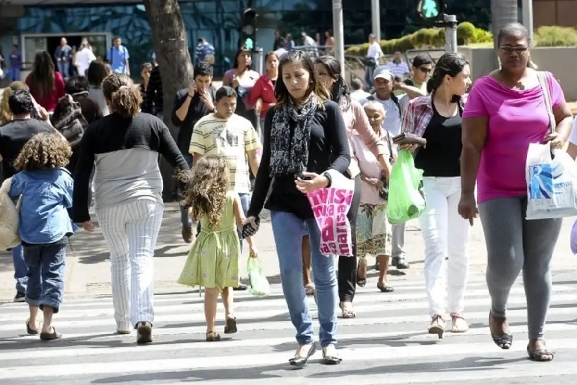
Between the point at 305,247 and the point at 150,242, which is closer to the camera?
the point at 150,242

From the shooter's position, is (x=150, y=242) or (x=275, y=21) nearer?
(x=150, y=242)

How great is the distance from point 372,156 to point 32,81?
20.1ft

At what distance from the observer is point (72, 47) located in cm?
4941

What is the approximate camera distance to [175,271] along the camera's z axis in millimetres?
13258

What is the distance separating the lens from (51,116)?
46.4ft

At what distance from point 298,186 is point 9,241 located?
3121 millimetres

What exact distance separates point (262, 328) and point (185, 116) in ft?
15.7

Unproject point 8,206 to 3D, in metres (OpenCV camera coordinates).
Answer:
(-2.01, 0.10, 9.56)

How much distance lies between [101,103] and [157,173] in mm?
7628

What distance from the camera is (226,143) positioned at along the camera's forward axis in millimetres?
11062

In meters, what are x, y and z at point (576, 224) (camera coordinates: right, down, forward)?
(1.89, 0.21, 8.72)

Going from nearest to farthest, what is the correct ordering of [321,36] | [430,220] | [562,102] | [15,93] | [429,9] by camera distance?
[562,102] < [430,220] < [15,93] < [429,9] < [321,36]

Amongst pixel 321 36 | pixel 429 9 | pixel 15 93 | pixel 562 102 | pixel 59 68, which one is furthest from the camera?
pixel 321 36

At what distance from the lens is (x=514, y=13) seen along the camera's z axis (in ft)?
53.5

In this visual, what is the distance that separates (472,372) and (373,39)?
30.9 meters

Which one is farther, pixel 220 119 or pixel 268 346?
pixel 220 119

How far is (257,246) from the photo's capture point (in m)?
14.4

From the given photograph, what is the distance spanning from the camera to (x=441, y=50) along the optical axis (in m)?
30.8

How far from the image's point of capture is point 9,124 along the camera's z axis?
10516 millimetres

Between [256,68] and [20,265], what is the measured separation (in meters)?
13.8

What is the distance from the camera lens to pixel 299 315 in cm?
750

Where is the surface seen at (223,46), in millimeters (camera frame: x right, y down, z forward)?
(-2685, -5995, 54906)
